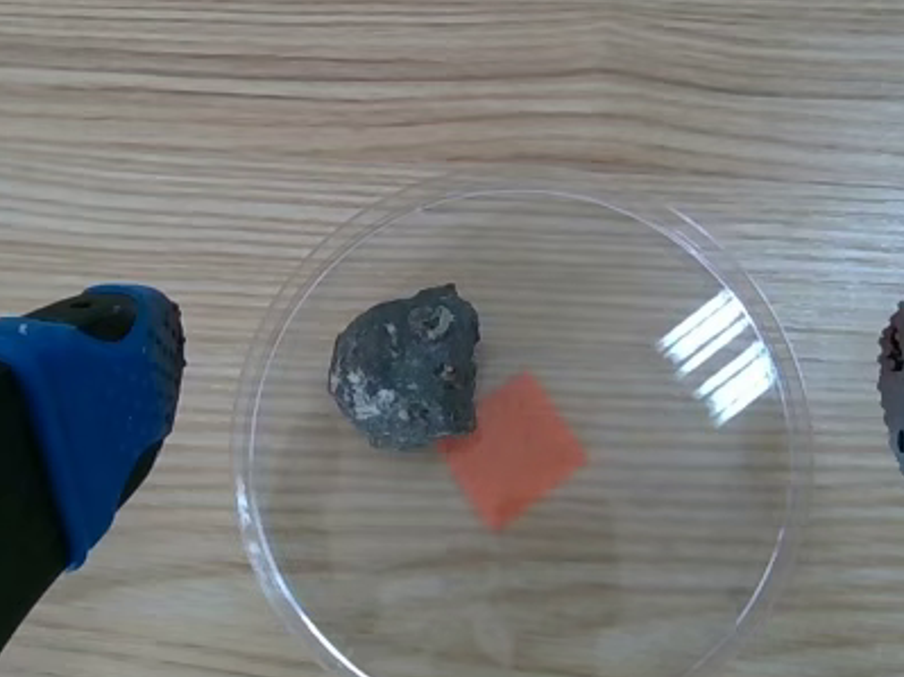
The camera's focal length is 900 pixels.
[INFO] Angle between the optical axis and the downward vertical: 16 deg
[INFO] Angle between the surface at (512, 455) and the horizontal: 2 deg
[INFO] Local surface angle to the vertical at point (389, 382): 88 deg
